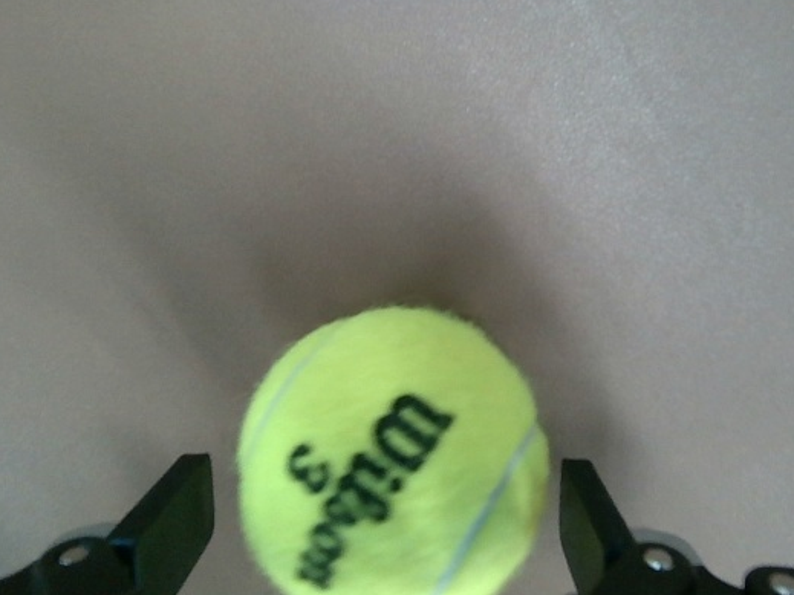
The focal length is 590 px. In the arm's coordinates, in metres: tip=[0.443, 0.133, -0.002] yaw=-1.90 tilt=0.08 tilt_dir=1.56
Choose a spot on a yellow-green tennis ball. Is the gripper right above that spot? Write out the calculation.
Yellow-green tennis ball: pixel (393, 455)
Where the gripper would land: (391, 473)
Offset right in the picture: about 0.007 m
Offset up in the picture: about 0.028 m
Picture right, in the arm's axes = (cos(yaw), sin(yaw)) = (cos(-1.90), sin(-1.90)) = (-0.323, -0.946)
Picture up, in the arm's axes = (-sin(yaw), cos(yaw)) = (0.946, -0.323)
Move = offset right * picture right + offset up * picture up = 0.007 * (-0.323, -0.946) + 0.028 * (0.946, -0.323) = (0.024, -0.016) m
Target = tip + move = (0.443, 0.133) + (0.024, -0.016) = (0.467, 0.117) m
Length of the move = sqrt(0.024^2 + (-0.016)^2) = 0.029 m
Lined up (within 0.02 m)? 0.029 >= 0.02, so no
